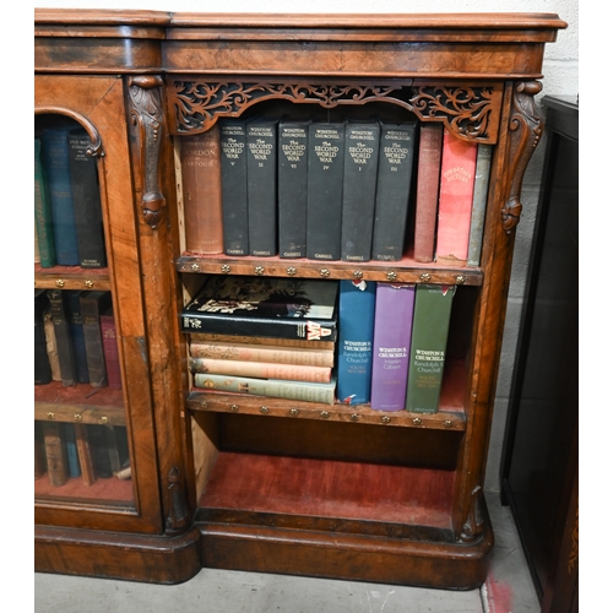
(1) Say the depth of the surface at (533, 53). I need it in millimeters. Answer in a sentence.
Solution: The surface at (533, 53) lies at roughly 1392 millimeters from the camera.
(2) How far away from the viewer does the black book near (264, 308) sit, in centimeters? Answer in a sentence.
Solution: The camera sees the black book near (264, 308) at a depth of 164 centimeters.
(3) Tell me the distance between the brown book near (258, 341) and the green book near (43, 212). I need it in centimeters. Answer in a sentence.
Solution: Taking depth into account, the brown book near (258, 341) and the green book near (43, 212) are 42 centimeters apart.
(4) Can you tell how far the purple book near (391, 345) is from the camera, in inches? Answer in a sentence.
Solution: From the viewpoint of this photo, the purple book near (391, 345) is 64 inches away.
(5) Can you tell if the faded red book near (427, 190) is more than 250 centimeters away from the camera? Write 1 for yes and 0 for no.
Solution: 0
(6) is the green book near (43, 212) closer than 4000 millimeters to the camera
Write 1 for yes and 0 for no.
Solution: 1
